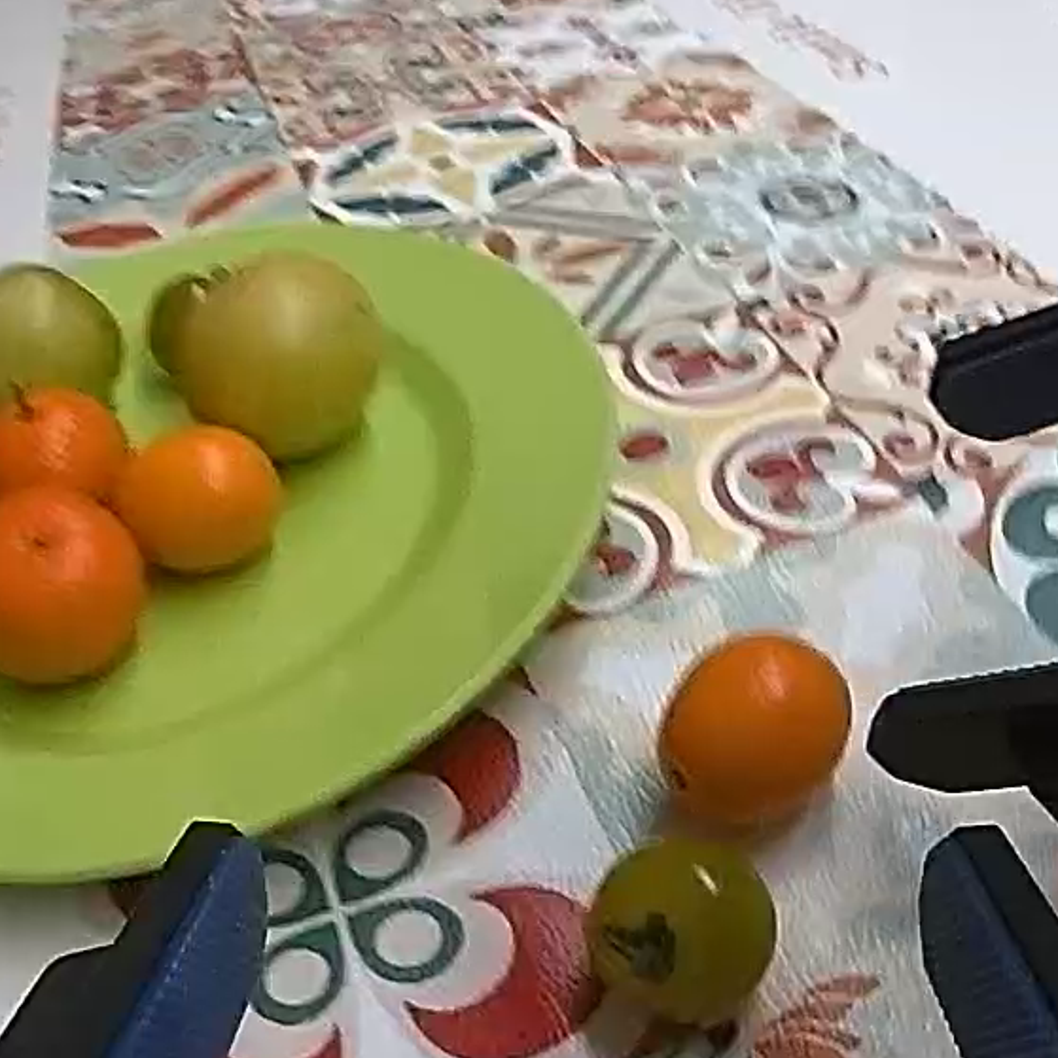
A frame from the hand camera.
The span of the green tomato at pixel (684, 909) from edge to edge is 3 cm.
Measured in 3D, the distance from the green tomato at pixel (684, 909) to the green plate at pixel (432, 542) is 11 cm.
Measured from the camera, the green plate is 25 cm away.
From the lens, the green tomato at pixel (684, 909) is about 17 cm away.
